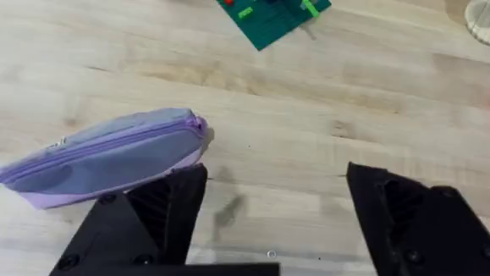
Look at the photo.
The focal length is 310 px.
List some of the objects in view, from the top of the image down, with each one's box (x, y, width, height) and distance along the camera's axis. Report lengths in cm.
green building baseplate: [217, 0, 114, 51]; 49.8 cm
purple pencil case: [0, 108, 207, 101]; 33.3 cm

